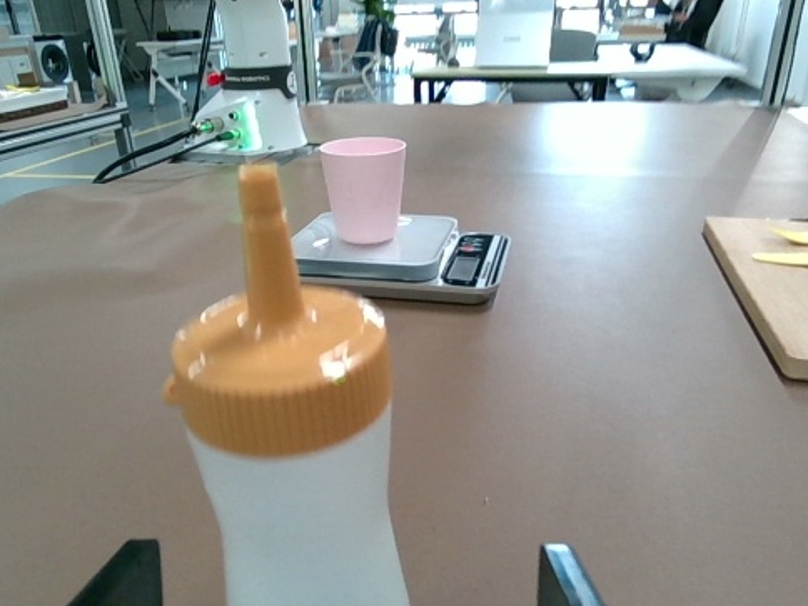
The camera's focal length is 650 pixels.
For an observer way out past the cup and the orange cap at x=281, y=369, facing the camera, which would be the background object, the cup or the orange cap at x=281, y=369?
the orange cap
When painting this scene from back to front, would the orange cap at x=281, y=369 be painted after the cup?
yes
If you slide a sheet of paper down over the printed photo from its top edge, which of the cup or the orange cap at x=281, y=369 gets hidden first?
the cup
